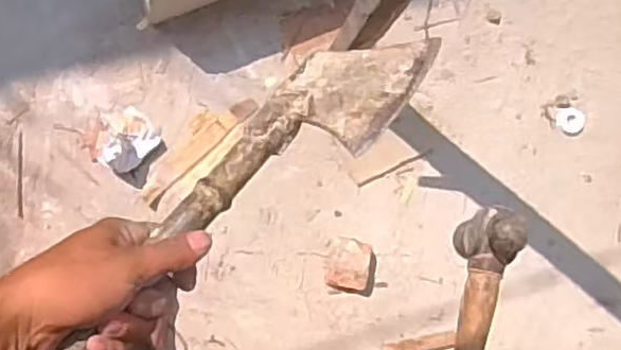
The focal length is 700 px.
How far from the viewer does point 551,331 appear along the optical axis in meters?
1.439

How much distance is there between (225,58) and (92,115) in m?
0.278

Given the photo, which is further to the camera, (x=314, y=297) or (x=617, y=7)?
(x=617, y=7)

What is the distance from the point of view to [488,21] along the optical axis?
4.775ft

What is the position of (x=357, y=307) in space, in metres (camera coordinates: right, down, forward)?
(0.090, 0.257, 1.382)

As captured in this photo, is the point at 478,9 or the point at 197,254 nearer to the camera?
the point at 197,254

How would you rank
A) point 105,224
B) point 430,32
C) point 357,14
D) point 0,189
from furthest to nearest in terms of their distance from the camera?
point 430,32 → point 0,189 → point 357,14 → point 105,224

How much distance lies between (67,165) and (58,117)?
0.303ft

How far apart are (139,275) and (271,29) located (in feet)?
3.353

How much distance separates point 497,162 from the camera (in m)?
1.449

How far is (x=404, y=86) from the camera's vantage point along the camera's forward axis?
0.480 m

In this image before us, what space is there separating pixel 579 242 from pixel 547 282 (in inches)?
4.46

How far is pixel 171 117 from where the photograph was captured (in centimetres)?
133.7

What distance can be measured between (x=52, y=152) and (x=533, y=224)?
3.086ft

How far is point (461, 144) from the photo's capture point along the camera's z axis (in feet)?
4.729

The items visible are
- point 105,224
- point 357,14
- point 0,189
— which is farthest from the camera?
point 0,189

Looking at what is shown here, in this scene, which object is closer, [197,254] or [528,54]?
[197,254]

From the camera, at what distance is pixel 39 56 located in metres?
1.293

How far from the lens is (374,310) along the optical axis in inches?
54.48

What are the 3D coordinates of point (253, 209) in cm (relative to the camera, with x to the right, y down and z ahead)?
(-10.9, 6.6, 133.7)

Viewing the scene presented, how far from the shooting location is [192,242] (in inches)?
17.96

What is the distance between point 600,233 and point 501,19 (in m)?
0.474

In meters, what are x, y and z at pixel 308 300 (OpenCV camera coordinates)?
(-0.004, 0.242, 1.362)
